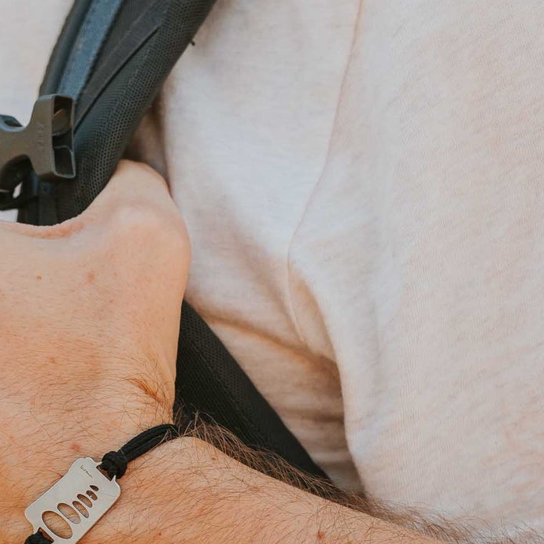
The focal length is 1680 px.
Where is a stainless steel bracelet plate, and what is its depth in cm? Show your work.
Position in the image: (73, 503)
Edges: (37, 533), (105, 476)
Size in pixels = √((105 - 37)² + (533 - 476)²) = 89 px
True size ≈ 2.1 cm
Distance from the camera = focal length × true size / size in pixels = 1680 × 2.1 / 89 = 39.6 cm
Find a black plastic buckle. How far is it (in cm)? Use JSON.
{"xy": [25, 152], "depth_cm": 43.5}
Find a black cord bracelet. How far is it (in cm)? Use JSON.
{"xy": [71, 513], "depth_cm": 40.6}
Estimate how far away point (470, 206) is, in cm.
40.0
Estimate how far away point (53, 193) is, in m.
0.446
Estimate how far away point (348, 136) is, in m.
0.427
